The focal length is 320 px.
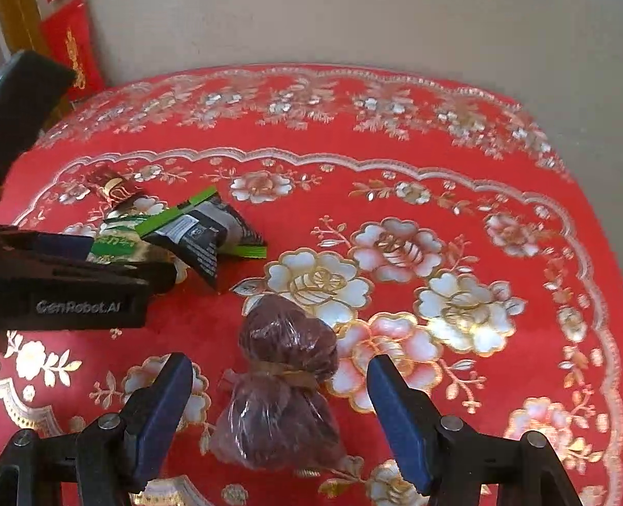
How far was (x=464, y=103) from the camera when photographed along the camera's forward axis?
1.225 feet

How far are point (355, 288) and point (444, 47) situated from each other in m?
0.47

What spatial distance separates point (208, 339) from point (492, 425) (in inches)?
6.18

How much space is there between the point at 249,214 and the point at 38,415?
20.0 centimetres

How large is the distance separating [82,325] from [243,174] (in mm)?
190

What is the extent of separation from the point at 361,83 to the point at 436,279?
0.34 metres

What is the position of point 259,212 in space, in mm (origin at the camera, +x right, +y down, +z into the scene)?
(-36, -29, 222)

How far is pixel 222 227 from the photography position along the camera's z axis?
167 mm

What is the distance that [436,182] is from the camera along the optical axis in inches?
9.66

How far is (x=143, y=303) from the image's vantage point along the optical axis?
4.33 inches

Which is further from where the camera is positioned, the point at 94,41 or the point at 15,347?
the point at 94,41

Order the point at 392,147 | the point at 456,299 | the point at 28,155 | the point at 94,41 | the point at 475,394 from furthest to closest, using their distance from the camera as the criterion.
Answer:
1. the point at 94,41
2. the point at 28,155
3. the point at 392,147
4. the point at 456,299
5. the point at 475,394

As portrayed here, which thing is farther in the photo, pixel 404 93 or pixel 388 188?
pixel 404 93

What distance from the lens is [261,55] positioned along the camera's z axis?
0.48 m

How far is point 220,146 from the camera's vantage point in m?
0.29

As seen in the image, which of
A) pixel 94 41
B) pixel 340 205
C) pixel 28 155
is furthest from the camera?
pixel 94 41

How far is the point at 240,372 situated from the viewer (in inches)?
5.76

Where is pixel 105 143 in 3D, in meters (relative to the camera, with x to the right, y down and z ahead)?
(-0.257, -0.149, 0.326)

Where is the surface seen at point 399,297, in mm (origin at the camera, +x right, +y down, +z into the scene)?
(51, 24, 174)

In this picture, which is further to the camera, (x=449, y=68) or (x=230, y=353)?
(x=449, y=68)

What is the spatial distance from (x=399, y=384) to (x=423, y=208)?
0.521ft

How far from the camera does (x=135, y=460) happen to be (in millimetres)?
56

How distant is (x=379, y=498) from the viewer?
0.10 meters
